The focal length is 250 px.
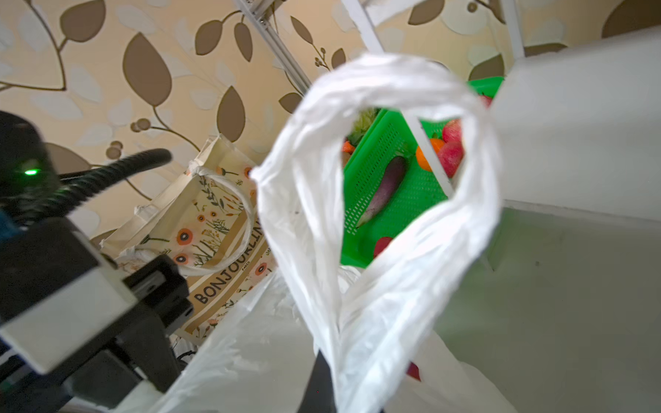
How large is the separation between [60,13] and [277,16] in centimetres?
46.4

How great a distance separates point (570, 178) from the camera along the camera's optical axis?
0.595 feet

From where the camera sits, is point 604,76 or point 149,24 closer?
point 604,76

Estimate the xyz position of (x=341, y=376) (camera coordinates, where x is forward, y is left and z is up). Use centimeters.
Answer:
(6.8, -0.3, -4.3)

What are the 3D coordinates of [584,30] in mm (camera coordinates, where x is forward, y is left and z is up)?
(359, -397, 258)

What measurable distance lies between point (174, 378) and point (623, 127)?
1.163ft

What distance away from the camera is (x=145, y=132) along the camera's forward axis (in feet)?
2.061

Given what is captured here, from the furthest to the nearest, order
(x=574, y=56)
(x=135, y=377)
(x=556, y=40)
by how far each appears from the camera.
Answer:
(x=556, y=40) → (x=574, y=56) → (x=135, y=377)

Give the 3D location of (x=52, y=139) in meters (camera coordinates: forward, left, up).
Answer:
(0.541, 0.584, 0.133)

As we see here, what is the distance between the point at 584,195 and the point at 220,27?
0.858 meters

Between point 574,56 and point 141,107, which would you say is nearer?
point 574,56

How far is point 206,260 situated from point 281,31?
0.650 metres

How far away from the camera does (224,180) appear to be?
47.9cm

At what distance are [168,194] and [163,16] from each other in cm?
41.9

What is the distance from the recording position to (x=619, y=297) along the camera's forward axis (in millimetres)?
244

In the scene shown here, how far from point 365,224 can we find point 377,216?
0.030 metres

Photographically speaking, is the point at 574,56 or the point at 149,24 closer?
the point at 574,56

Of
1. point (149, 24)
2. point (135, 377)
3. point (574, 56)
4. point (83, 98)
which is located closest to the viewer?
point (135, 377)

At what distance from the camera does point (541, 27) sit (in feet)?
1.273

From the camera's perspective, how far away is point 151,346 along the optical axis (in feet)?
0.499

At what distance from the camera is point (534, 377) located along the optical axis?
0.253 metres

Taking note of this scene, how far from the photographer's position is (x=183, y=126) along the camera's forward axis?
67.5 centimetres

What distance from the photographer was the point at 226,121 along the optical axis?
737 millimetres
